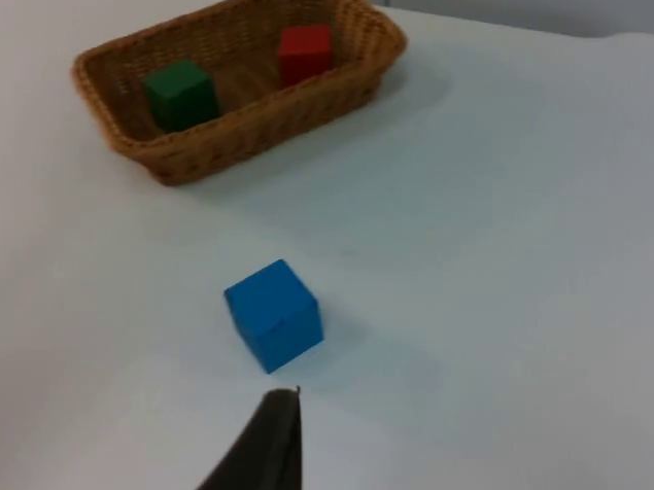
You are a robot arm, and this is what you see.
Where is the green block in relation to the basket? The green block is inside the basket.
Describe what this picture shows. A blue cube sits on a pale surface near a brown woven basket holding a green block and a red block, with a dark gripper part at the bottom edge.
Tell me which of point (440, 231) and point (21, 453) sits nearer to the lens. point (21, 453)
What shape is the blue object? A cube
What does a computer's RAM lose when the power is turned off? The data stored in it
